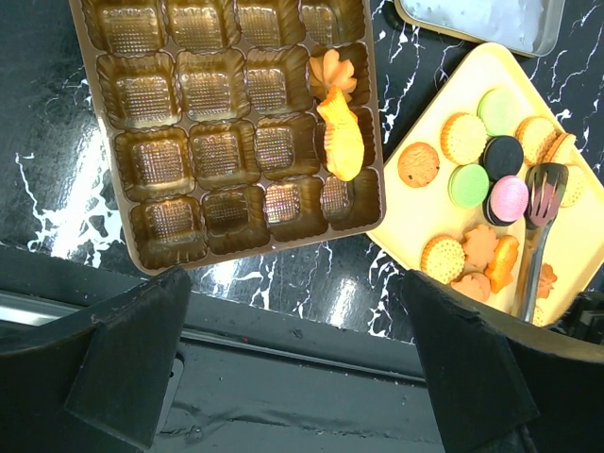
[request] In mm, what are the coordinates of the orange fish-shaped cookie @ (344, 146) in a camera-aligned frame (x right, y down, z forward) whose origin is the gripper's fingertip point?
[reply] [30, -75, 99]
